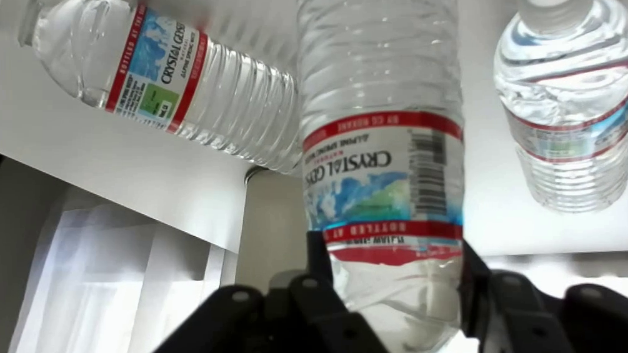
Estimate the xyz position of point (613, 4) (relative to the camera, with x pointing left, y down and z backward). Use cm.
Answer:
(-12.7, -7.3, -20.2)

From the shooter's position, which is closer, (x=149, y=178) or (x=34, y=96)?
(x=34, y=96)

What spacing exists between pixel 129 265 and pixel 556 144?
4.248ft

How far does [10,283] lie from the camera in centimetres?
138.7

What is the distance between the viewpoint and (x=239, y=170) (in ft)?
1.616

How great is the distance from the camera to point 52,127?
43.5 centimetres

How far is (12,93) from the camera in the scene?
0.381 metres

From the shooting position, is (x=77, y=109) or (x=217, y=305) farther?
(x=77, y=109)

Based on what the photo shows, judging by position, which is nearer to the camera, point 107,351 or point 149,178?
point 149,178

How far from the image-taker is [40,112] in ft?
1.338

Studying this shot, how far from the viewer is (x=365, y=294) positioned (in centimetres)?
15.4

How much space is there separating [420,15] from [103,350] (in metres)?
1.438

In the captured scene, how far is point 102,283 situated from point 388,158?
142.2 centimetres

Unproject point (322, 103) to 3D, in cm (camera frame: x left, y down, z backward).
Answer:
(-0.3, -2.7, -17.3)

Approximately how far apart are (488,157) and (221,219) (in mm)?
382

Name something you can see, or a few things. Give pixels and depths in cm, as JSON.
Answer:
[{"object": "held bottle", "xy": [383, 164], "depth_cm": 15.8}, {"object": "standing bottle", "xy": [568, 104], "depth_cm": 21.3}]

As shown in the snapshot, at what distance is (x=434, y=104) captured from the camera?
164 millimetres

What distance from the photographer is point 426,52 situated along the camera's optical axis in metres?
0.168
